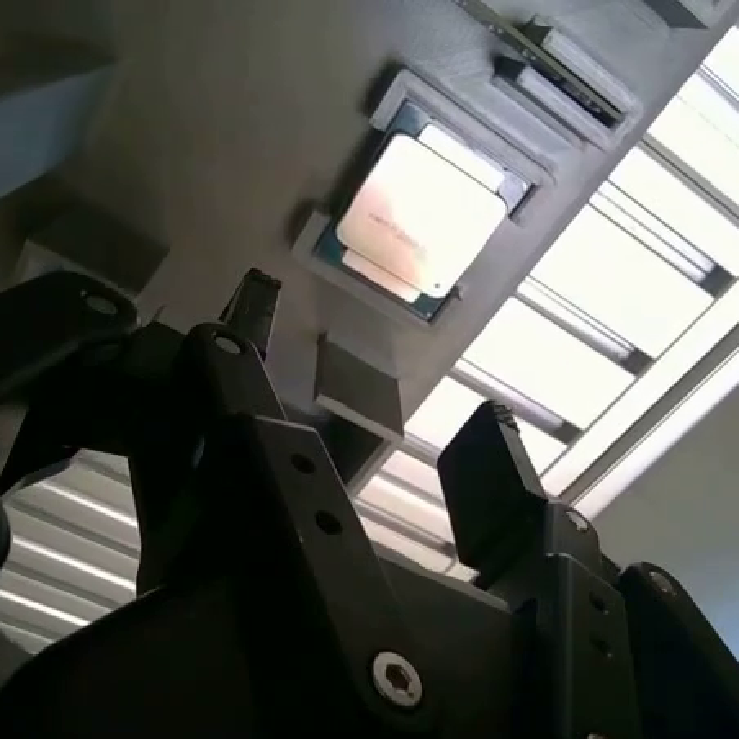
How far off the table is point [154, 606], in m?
0.164 metres.

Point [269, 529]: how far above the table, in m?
0.155 metres.

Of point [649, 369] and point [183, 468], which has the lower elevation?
Point [649, 369].

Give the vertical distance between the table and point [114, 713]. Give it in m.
0.178 metres.

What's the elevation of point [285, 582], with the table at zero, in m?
0.163 metres.

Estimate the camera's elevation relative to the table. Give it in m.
0.211 metres.

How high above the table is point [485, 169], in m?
0.016 metres.

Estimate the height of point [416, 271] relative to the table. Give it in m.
0.019 metres.

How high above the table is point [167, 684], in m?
0.173 metres.

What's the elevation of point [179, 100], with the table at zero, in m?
0.000 metres.

